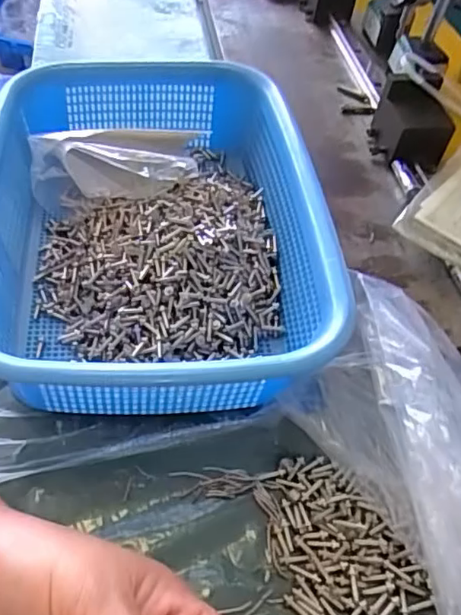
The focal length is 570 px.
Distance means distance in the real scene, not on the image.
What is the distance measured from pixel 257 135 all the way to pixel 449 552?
0.318 metres

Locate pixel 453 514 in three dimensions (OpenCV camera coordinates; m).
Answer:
(0.086, 0.082, 0.244)

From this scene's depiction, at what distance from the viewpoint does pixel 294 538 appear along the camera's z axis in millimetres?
292

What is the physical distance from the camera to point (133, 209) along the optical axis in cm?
37.8

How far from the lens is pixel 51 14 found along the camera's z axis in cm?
64.3

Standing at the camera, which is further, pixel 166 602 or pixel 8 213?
pixel 8 213

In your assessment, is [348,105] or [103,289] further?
[348,105]

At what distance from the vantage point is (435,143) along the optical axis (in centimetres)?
45.3

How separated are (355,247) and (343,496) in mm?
173

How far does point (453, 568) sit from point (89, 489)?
0.166 m

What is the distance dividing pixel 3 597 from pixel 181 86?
37.6 centimetres

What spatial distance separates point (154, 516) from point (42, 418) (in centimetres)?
8.4

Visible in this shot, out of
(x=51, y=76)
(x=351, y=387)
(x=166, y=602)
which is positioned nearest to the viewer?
(x=166, y=602)

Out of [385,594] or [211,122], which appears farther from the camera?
[211,122]

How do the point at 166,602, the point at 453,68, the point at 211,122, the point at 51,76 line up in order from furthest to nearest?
the point at 453,68
the point at 211,122
the point at 51,76
the point at 166,602

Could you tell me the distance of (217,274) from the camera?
0.359 m

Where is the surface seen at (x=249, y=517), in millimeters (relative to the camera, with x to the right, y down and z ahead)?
(8, 107, 297)

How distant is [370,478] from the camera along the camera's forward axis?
312 mm

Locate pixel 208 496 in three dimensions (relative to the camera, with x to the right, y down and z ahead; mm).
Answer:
(-13, 98, 300)

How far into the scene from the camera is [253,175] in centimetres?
44.9

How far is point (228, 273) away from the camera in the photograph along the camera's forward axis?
1.196ft

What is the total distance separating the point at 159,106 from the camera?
46.2 centimetres

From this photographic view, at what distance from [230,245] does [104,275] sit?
84mm
